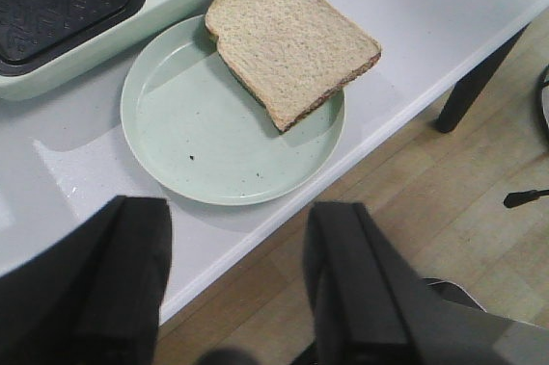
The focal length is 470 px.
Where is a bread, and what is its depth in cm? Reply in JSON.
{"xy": [286, 43], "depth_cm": 40.6}
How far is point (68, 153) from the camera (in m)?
0.392
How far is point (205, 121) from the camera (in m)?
0.401
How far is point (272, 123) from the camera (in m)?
0.401
